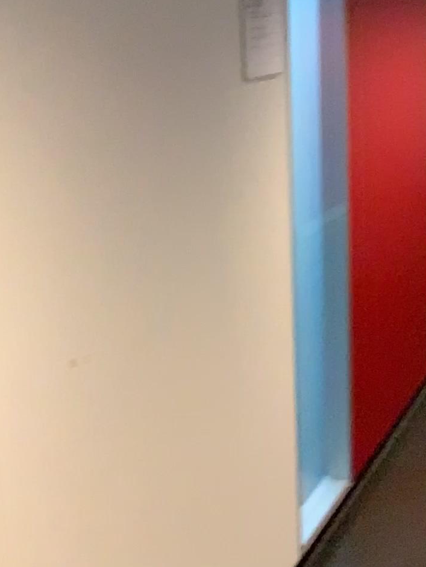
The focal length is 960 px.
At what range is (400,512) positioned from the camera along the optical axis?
321cm

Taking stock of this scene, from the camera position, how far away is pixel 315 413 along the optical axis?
2876 mm

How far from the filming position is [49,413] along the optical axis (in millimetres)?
1698

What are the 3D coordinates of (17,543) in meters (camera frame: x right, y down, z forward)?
(-0.32, 0.42, 1.66)

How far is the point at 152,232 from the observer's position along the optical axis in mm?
1933

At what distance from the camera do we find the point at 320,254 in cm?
282

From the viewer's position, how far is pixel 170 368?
206 centimetres

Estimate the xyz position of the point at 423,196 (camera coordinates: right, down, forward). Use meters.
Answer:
(0.83, -0.34, 3.73)

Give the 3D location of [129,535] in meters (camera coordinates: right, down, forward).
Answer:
(-0.16, 0.49, 1.98)

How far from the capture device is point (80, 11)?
1637 millimetres

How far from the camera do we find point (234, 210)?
7.41ft

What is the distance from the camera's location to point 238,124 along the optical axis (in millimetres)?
2237

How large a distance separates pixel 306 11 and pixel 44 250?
1275mm
